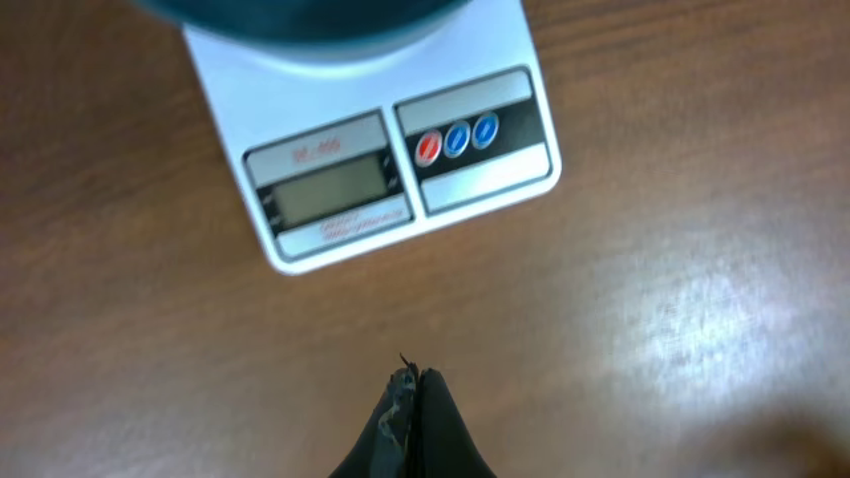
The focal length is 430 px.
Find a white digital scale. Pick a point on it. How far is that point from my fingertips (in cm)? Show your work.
Where the fingertips would meet: pixel (421, 392), depth ≈ 9.5 cm
White digital scale: pixel (391, 144), depth ≈ 20.5 cm
Ahead = object depth - fingertip depth = 20.5 - 9.5 = 11.0 cm
Right of the fingertips ≈ -1.6 cm
Down from the fingertips ≈ -7.9 cm
Distance = sqrt(ahead^2 + right^2 + down^2) = sqrt(11.0^2 + (-1.6)^2 + (-7.9)^2) = 13.6 cm
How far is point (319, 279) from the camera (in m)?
0.23
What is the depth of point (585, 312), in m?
0.24
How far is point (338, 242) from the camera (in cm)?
21.1
